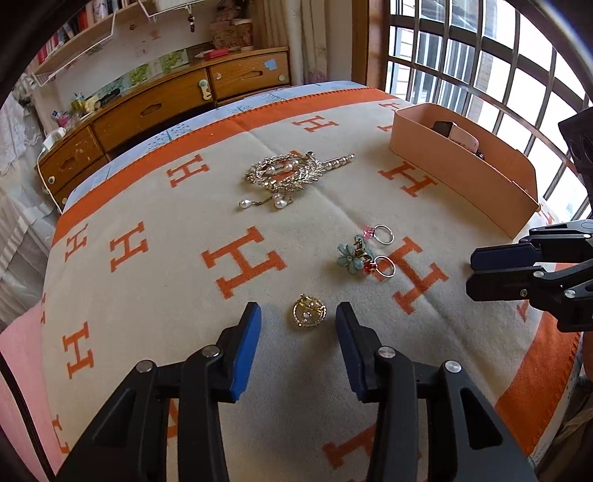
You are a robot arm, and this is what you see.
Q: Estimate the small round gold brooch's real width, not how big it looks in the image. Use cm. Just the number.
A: 2
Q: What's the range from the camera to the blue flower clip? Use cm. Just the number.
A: 14
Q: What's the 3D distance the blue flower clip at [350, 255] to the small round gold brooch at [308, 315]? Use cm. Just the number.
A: 5
